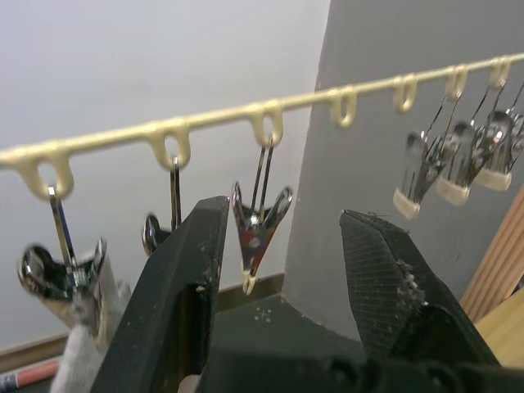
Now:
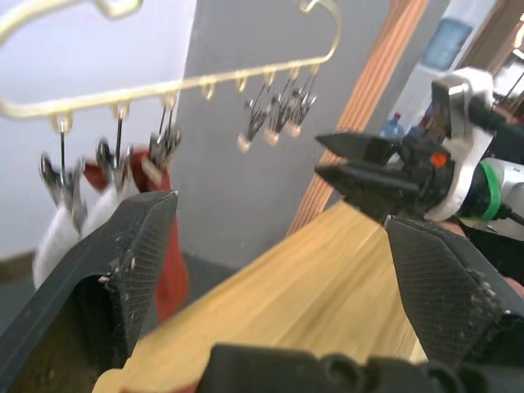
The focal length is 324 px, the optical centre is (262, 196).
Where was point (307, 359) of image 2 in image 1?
on the gripper
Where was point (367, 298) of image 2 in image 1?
out of view
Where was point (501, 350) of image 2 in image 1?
on the gripper
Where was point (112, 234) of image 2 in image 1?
on the gripper
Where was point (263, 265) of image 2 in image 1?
hidden
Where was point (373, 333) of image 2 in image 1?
out of view
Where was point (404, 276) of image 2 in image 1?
on the gripper
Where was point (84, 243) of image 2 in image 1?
on the gripper
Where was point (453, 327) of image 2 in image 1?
on the gripper
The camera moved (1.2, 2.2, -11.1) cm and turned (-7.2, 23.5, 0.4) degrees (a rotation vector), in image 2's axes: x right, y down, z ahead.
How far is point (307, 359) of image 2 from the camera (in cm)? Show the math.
Match in image 1: it moves with the camera, so can't triangulate
Depth by eye ≈ 4.9 cm
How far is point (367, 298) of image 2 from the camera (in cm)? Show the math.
Match in image 1: out of view, so can't triangulate
Depth by eye ≈ 44.2 cm
